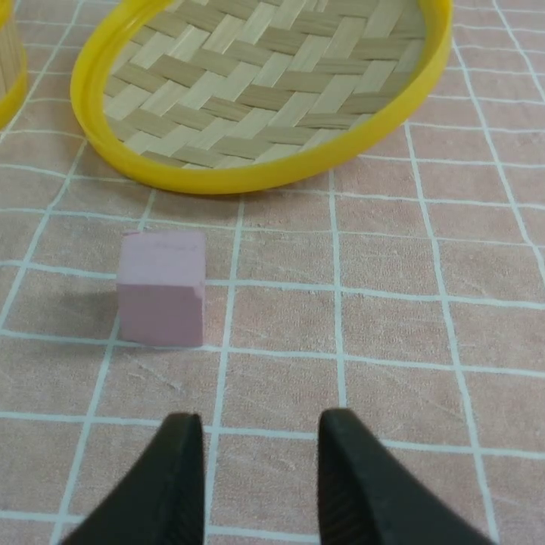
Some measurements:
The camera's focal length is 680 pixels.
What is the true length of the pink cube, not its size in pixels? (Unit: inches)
2in
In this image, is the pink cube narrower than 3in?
yes
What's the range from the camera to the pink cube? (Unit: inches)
10in
